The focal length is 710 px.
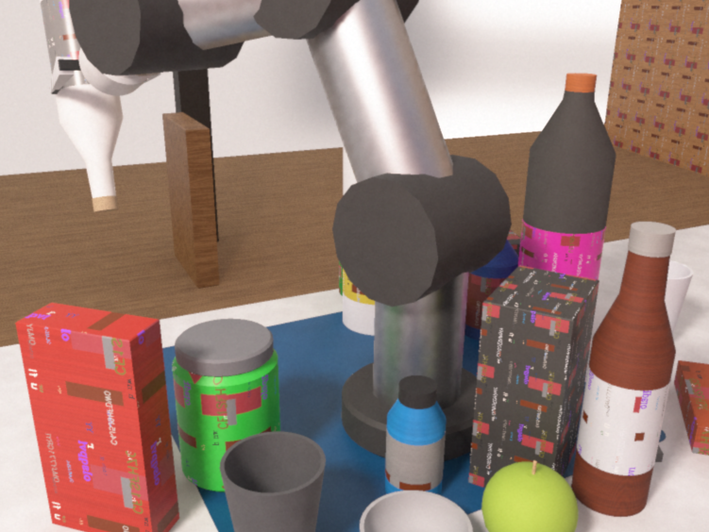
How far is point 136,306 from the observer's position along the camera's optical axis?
2.735 m

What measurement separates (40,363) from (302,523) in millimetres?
212

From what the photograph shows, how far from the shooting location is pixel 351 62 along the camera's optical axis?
56.8 centimetres

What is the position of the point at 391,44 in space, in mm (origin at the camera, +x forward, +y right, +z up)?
(570, 30, 177)

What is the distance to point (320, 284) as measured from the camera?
295.6 centimetres

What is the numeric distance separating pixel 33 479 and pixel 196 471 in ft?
0.473

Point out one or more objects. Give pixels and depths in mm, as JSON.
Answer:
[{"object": "box", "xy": [531, 371], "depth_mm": 535}, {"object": "cup", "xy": [274, 512], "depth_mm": 461}, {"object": "bottle", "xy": [415, 438], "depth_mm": 544}]

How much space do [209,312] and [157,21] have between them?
1.382 feet

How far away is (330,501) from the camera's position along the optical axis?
573 mm

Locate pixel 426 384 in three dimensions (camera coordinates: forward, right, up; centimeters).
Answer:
(55.5, 5.6, -9.3)

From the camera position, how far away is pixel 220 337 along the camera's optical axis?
1.886 ft

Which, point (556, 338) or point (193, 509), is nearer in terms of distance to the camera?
point (556, 338)

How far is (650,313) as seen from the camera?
0.509m

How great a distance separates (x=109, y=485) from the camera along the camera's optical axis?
513mm

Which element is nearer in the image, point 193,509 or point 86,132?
point 193,509

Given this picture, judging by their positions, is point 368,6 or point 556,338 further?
point 368,6

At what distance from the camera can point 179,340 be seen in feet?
1.868

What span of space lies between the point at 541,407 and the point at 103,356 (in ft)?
1.053
